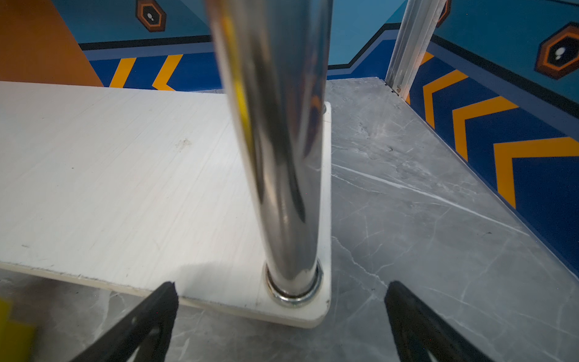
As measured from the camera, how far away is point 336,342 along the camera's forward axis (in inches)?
5.81

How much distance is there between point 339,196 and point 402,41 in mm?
349

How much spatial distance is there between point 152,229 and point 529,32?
0.42m

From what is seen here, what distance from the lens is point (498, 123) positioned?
27.9cm

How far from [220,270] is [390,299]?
8.4 cm

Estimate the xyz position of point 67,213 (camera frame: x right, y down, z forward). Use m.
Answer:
(-0.149, 0.020, 0.134)

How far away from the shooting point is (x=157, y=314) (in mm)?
80

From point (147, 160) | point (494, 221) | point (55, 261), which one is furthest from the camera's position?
point (494, 221)

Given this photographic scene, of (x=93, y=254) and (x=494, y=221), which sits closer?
(x=93, y=254)

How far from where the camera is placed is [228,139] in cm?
18.5

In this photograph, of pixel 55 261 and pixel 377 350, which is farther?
pixel 377 350

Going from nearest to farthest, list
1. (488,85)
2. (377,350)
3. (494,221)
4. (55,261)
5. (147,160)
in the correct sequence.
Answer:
(55,261) → (377,350) → (147,160) → (494,221) → (488,85)

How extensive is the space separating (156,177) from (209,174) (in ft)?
0.13

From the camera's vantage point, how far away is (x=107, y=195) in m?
0.14

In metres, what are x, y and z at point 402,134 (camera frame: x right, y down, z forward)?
(0.160, -0.063, 0.296)

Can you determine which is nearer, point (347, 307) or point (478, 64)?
point (347, 307)

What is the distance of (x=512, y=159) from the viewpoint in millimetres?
267

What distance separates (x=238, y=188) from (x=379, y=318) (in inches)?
5.37

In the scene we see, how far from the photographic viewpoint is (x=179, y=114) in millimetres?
212

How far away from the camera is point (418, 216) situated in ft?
0.69

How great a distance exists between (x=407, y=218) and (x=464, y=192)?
0.08m

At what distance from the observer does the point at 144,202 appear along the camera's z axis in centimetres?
14.1

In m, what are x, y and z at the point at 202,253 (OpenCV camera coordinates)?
(-0.050, 0.038, 0.118)
